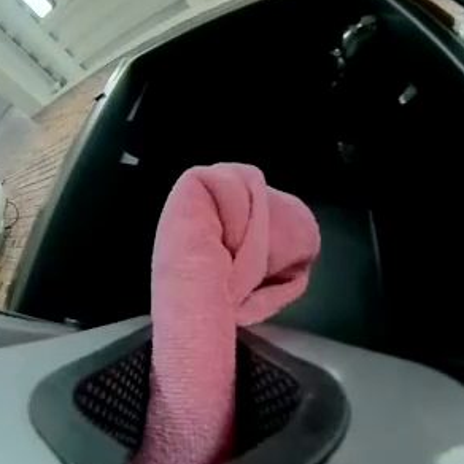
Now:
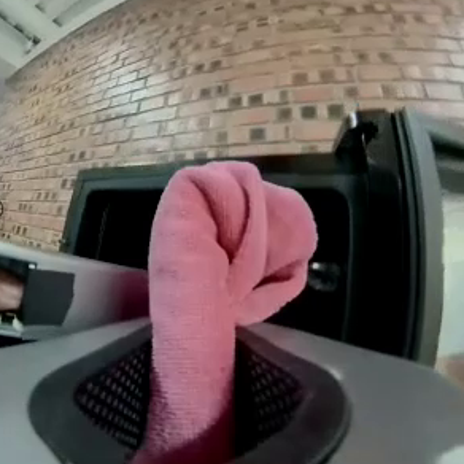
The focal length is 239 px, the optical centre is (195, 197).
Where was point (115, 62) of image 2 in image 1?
hidden
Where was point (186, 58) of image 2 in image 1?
hidden
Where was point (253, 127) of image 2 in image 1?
hidden
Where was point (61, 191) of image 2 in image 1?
hidden
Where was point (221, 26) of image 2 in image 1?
hidden
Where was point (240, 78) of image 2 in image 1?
hidden
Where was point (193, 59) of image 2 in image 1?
hidden
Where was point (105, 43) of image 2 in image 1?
hidden
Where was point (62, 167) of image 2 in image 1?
hidden
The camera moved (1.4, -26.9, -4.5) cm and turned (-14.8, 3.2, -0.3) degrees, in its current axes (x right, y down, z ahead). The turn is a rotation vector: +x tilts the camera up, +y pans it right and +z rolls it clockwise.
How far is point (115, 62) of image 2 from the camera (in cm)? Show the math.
Match in image 1: hidden, so can't triangulate
Depth by eye ≈ 106.5 cm
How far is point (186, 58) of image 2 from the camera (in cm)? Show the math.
Match in image 1: hidden, so can't triangulate
Depth by eye ≈ 84.6 cm
